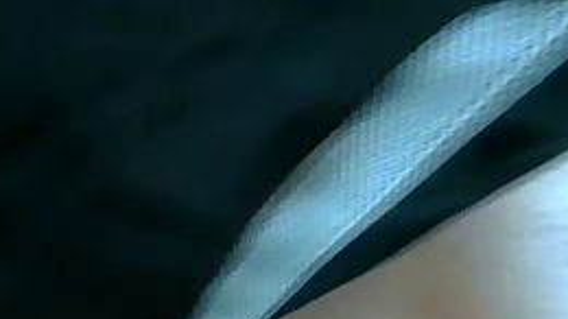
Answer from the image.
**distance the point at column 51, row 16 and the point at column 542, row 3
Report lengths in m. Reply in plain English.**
Measured in 3D, the distance from the point at column 51, row 16 to the point at column 542, row 3 is 0.106 m.

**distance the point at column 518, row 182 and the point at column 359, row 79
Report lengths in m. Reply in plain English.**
Measured in 3D, the distance from the point at column 518, row 182 to the point at column 359, row 79 is 0.047 m.

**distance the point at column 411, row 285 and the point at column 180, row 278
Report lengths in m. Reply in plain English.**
Measured in 3D, the distance from the point at column 411, row 285 to the point at column 180, row 278 is 0.067 m.

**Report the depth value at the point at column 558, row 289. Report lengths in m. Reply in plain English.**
Looking through the camera, the point at column 558, row 289 is about 0.192 m away.

